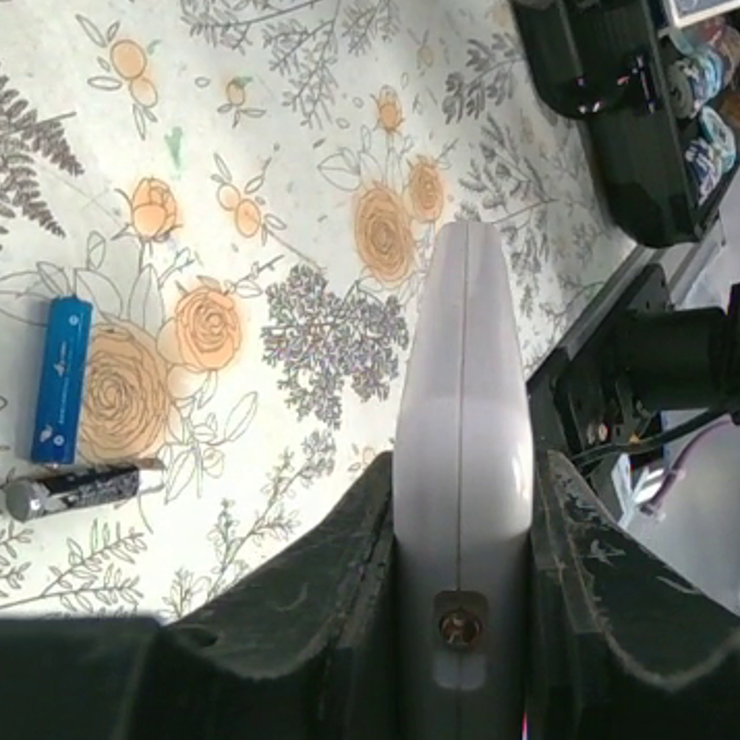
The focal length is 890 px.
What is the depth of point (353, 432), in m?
0.34
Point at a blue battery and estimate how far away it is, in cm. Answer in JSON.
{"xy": [73, 316], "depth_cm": 22.7}
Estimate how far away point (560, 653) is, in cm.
6.5
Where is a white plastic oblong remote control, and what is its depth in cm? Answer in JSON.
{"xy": [463, 436], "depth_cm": 10.3}
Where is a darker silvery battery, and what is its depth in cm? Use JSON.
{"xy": [102, 484], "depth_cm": 23.1}
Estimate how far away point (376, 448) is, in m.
0.35
